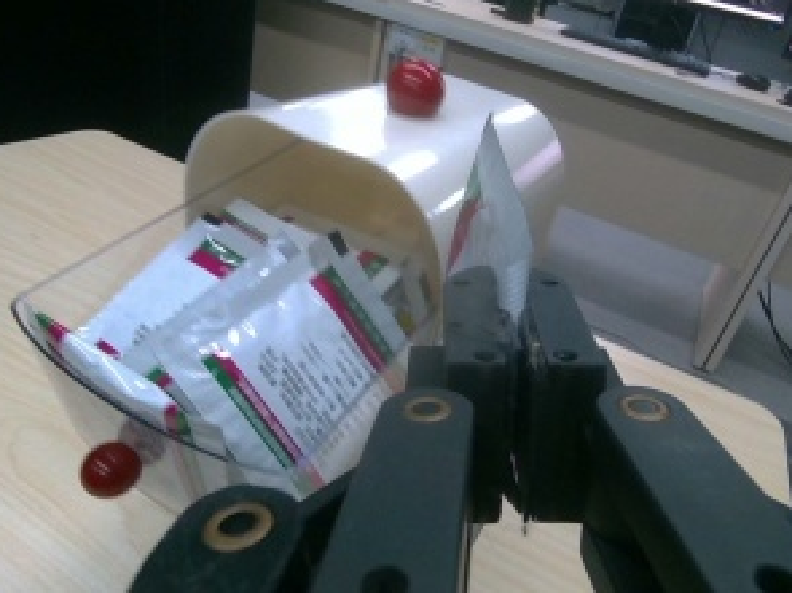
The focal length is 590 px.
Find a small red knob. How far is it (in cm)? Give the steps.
Position in the image: (111, 465)
Edge pixels: (92, 452), (128, 488)
Apparent span = sqrt((128 - 92)**2 + (488 - 452)**2) = 51 px
Physical span ~ 1.5 cm
Depth = focal length * physical span / apparent span = 590 * 1.5 / 51 = 17.4 cm
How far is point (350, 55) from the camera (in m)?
1.677
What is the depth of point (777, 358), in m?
1.758
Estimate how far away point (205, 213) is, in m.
0.254
